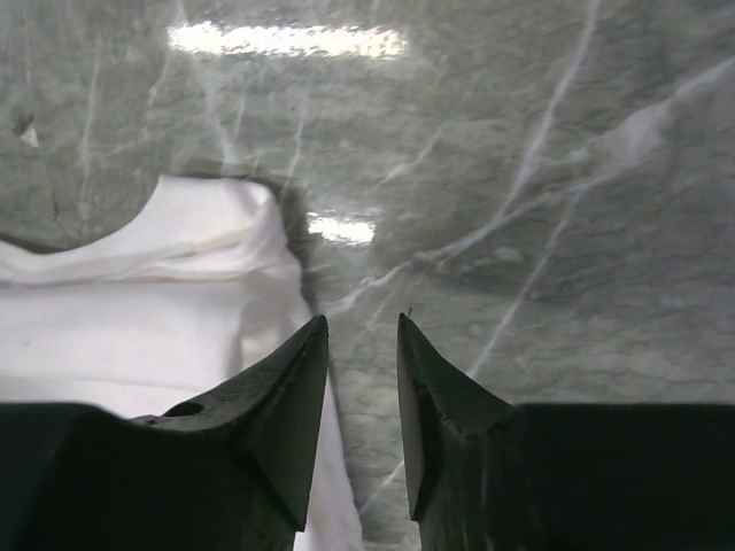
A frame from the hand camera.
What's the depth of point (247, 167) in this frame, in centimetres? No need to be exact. 17 centimetres, roughly.
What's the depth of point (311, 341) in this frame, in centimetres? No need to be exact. 12 centimetres, roughly.
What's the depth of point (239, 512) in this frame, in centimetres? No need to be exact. 6 centimetres, roughly.
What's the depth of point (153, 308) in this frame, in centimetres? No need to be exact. 19 centimetres, roughly.
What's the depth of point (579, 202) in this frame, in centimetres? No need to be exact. 15 centimetres, roughly.
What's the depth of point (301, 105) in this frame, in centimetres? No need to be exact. 16 centimetres, roughly.
